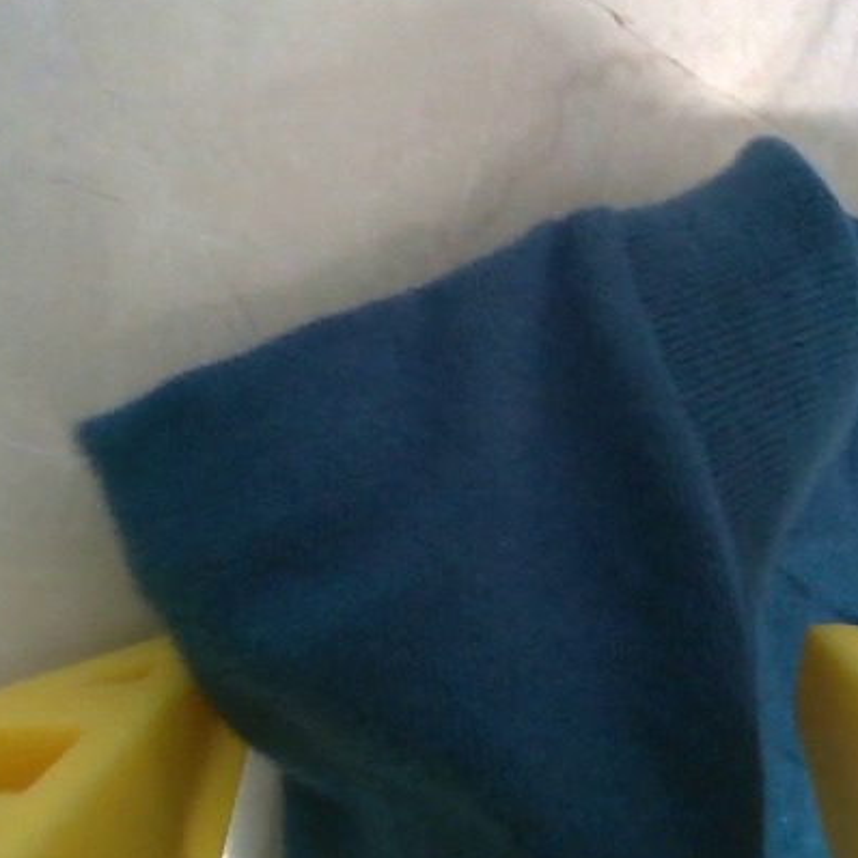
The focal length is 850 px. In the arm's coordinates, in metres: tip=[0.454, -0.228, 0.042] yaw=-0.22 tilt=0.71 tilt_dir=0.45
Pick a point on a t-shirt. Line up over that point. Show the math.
T-shirt: pixel (492, 544)
Spot straight below the gripper: (523, 672)
Gap right in the image ≈ -0.011 m
Gap up in the image ≈ 0.019 m
Image right, in the arm's axes = (cos(yaw), sin(yaw)) = (cos(-0.22), sin(-0.22)) = (0.976, -0.218)
Image up, in the arm's axes = (-sin(yaw), cos(yaw)) = (0.218, 0.976)
Move = gap right × image right + gap up × image up = -0.011 × (0.976, -0.218) + 0.019 × (0.218, 0.976) = (-0.007, 0.021) m
New position = tip + move = (0.454, -0.228) + (-0.007, 0.021) = (0.447, -0.207) m
Distance to move = √((-0.007)² + 0.021²) = 0.022 m
Already lined up (within 0.02 m)? 0.022 ≥ 0.02, so no
